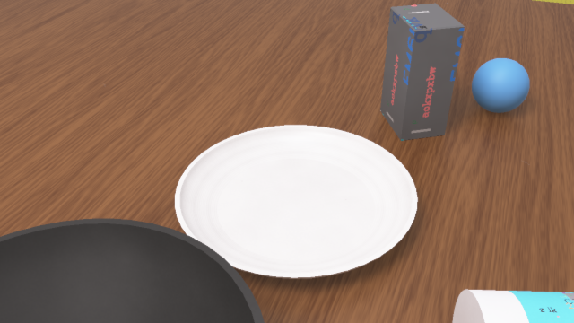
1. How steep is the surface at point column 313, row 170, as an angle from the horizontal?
0°
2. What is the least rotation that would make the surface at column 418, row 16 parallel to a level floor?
0°
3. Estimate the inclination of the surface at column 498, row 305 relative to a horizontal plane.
12°
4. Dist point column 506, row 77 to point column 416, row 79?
7.6 centimeters
